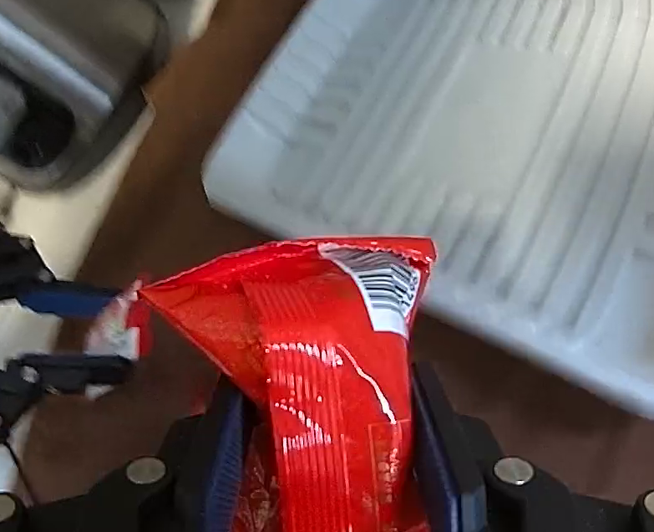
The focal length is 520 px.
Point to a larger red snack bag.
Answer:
(325, 435)

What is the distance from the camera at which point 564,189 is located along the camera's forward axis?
192 mm

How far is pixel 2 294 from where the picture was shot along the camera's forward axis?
0.752ft

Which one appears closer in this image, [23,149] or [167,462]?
[167,462]

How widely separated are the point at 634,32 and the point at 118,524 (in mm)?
265

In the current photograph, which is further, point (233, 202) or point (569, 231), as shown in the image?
point (233, 202)

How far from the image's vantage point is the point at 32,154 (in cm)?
39.3

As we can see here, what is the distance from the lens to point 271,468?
0.333 feet

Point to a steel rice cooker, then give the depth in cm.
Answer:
(41, 58), 34.5 cm

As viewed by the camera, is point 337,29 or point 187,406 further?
point 337,29

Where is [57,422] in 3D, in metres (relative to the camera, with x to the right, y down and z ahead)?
(-0.201, 0.118, 0.330)

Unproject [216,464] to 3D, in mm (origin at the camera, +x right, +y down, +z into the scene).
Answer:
(-19, 35, 82)

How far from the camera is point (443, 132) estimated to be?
0.238 metres

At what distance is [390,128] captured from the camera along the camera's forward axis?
25.9cm

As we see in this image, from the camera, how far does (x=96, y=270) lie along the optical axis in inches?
14.08

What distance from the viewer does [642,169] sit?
0.174 meters

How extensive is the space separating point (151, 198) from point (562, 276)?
282 mm

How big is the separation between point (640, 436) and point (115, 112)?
45.3cm

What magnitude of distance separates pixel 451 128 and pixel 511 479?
0.193m
